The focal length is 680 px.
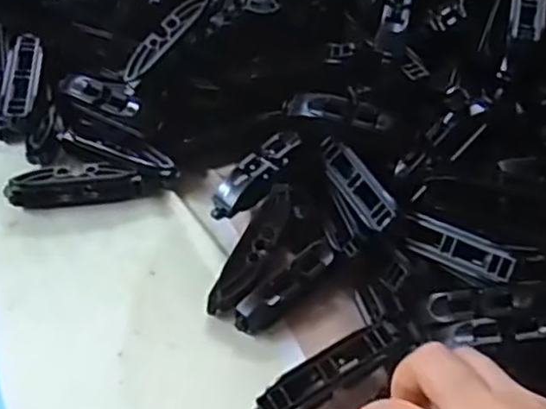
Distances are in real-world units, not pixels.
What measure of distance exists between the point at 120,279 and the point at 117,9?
0.185m

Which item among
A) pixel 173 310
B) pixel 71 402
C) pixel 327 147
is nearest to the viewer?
pixel 71 402

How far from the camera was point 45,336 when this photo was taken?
351 mm

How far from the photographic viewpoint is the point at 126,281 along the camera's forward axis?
1.225 feet

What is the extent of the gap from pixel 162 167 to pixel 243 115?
0.192 feet

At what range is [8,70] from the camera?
436 millimetres

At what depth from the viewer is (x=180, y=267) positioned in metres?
0.379

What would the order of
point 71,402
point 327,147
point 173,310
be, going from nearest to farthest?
point 71,402 → point 173,310 → point 327,147

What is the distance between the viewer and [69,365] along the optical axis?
0.340 metres

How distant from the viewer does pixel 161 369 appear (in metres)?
0.339

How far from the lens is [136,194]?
41.0 cm

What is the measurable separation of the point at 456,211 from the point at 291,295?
0.348 feet

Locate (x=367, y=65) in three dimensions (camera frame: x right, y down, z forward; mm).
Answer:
(55, -81, 399)

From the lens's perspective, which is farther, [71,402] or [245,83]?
[245,83]

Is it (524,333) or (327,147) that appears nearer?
(524,333)

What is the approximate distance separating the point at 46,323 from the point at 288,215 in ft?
0.461

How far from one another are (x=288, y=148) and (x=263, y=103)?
0.128 ft

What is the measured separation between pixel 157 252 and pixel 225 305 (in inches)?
2.23

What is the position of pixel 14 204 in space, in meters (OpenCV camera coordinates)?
(-0.149, 0.000, 0.400)

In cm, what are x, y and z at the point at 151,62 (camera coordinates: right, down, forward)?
(-7.4, -8.6, 41.9)

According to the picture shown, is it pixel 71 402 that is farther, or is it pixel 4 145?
pixel 4 145

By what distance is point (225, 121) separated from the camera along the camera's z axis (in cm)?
42.1

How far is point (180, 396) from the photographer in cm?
33.0
